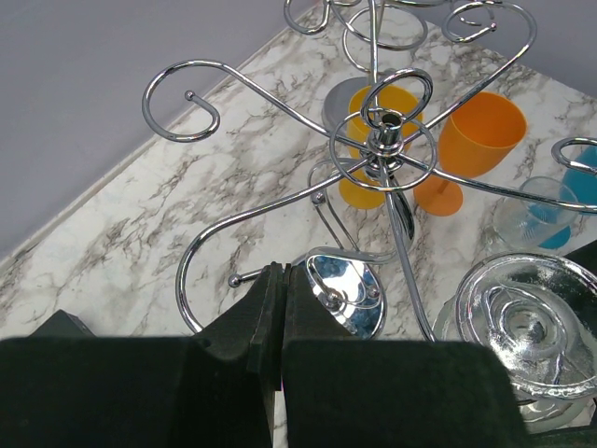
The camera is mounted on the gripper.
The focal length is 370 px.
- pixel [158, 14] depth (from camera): 19 in
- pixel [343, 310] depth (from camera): 18 in
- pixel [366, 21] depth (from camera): 29 in
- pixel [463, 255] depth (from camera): 20 in
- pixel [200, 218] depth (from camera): 21 in
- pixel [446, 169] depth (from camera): 18 in
